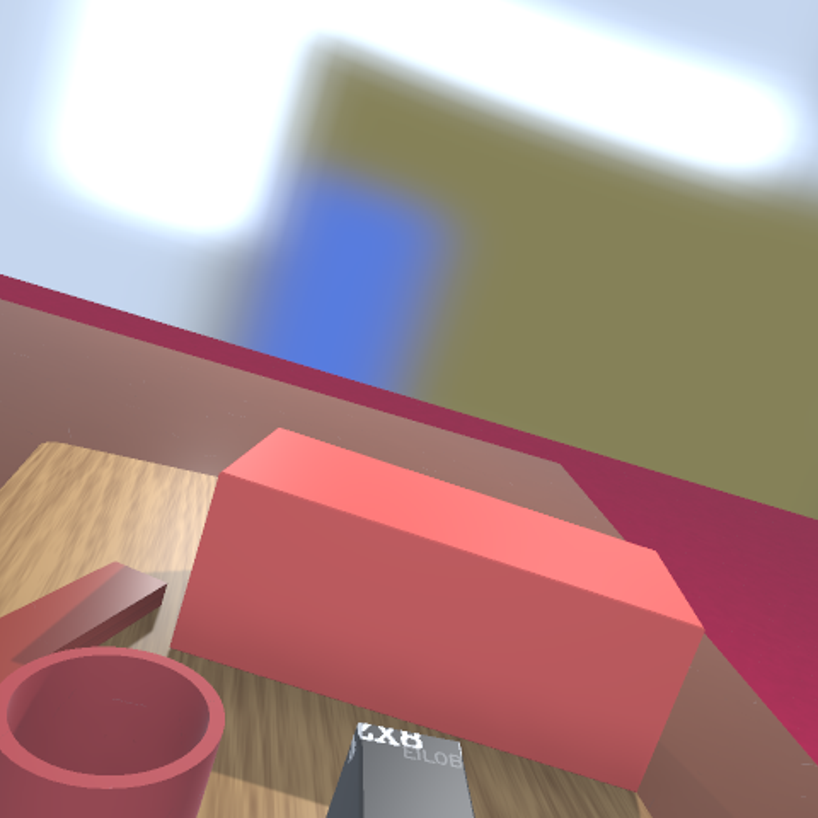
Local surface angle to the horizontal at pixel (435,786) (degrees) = 0°
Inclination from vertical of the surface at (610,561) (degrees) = 90°
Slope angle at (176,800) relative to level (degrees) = 90°
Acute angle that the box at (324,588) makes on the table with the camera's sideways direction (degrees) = 6°
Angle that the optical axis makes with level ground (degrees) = 11°
